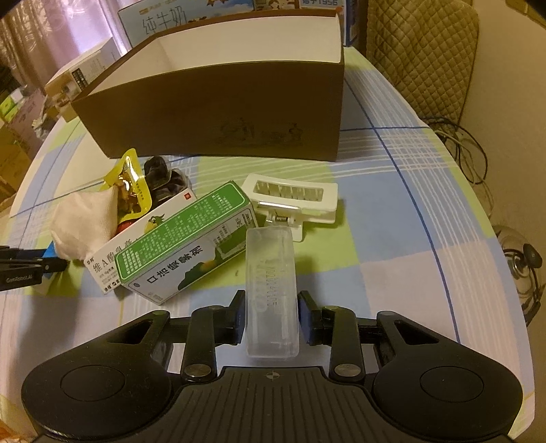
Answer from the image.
What depth would a depth sensor at the camera report for the surface at x=460, y=288? I need it in millimetres. Format: JSON
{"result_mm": 178}
For this image, determine the depth of the surface at x=242, y=24. I need it in millimetres. Format: JSON
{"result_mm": 316}
Length of the straight line joining the surface at x=79, y=258 and the surface at x=217, y=96? I need it in millimetres. Format: JSON
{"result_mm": 216}
In this picture, how far from the camera is the surface at x=332, y=368? I need it in millimetres. Format: JSON
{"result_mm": 59}
Let me know the depth of the surface at x=217, y=96. I need it in millimetres. Format: JSON
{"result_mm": 212}
what's the real distance the surface at x=415, y=105 to the surface at x=332, y=368
I need it in millimetres. Format: JSON
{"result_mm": 843}
How far away from the viewer does the surface at x=407, y=220 sit? I need it in millimetres. Format: JSON
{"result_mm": 218}
Is the surface at x=415, y=105 at a shallower depth than the surface at x=79, y=258? Format: JSON
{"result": false}
